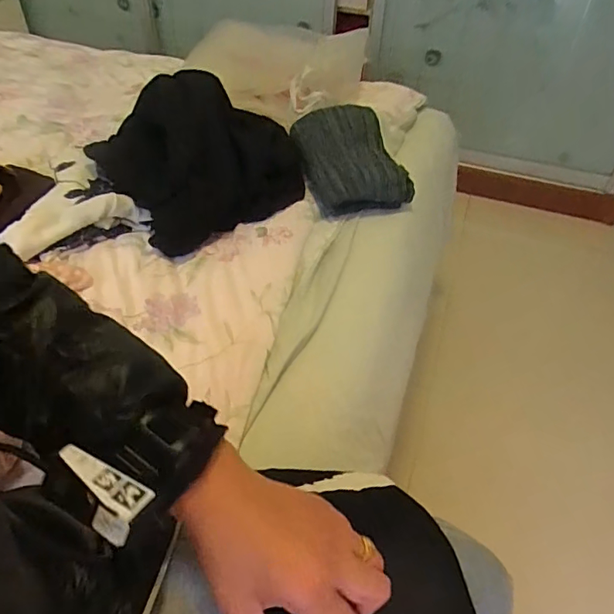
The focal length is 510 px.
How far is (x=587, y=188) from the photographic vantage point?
184.9 cm

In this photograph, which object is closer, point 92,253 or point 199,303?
point 199,303

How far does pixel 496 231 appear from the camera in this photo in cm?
203.6

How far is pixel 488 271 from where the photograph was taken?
2123 mm

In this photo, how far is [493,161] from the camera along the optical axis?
1928 mm

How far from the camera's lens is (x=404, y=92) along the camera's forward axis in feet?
3.853

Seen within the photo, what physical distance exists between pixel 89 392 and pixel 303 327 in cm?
35.8

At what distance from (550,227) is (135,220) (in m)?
1.708

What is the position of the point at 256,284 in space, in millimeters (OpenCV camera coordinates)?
(-66, -29, 665)

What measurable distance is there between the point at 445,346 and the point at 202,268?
176.6cm

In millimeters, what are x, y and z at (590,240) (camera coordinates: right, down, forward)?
(1082, -255, 1938)

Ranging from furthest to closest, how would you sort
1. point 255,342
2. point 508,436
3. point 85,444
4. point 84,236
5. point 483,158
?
point 508,436 → point 483,158 → point 84,236 → point 255,342 → point 85,444

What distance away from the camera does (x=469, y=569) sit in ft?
1.434

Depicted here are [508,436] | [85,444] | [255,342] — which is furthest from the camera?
[508,436]

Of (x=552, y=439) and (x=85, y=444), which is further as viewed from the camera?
(x=552, y=439)

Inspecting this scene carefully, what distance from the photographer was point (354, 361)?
62.8 centimetres

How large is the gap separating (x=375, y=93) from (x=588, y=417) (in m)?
1.601

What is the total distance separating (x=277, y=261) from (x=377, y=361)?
201mm

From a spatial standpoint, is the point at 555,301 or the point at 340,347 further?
the point at 555,301

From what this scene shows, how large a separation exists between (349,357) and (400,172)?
1.353 ft

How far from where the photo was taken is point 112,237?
0.745 metres

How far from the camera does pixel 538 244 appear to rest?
201.4 cm

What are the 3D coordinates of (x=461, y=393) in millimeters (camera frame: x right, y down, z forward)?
(691, 386, 2273)
